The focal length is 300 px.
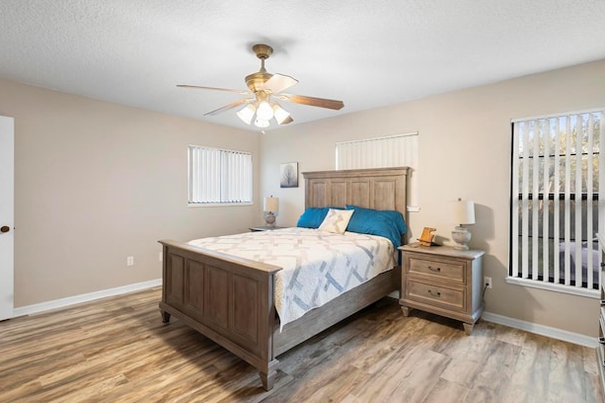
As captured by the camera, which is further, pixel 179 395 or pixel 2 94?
pixel 2 94

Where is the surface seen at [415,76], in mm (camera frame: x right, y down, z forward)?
(1115, -1237, 2958)

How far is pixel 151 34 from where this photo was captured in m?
2.20

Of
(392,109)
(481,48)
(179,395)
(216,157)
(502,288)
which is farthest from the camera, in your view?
(216,157)

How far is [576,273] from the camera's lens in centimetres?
268

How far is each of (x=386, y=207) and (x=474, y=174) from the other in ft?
3.50

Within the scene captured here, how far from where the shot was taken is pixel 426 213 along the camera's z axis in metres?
3.60

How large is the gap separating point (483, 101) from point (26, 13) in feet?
12.8

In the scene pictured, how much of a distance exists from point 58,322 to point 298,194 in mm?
3410

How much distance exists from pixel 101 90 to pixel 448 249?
4208 mm

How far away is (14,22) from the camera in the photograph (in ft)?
6.74

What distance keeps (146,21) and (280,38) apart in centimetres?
92

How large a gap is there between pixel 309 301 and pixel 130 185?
10.1ft

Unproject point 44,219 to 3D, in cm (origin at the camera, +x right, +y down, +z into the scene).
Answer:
(-289, 21, 336)

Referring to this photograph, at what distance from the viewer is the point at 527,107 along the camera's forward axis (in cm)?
291

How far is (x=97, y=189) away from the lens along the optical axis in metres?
3.72

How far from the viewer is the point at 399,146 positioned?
151 inches

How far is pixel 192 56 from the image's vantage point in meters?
2.56

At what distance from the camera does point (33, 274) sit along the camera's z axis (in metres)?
3.29

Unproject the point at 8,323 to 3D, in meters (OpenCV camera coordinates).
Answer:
(-2.96, 1.23, 3.01)

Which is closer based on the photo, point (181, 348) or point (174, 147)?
point (181, 348)

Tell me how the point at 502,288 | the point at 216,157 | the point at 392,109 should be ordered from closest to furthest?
1. the point at 502,288
2. the point at 392,109
3. the point at 216,157

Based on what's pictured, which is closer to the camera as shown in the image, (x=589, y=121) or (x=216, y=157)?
(x=589, y=121)
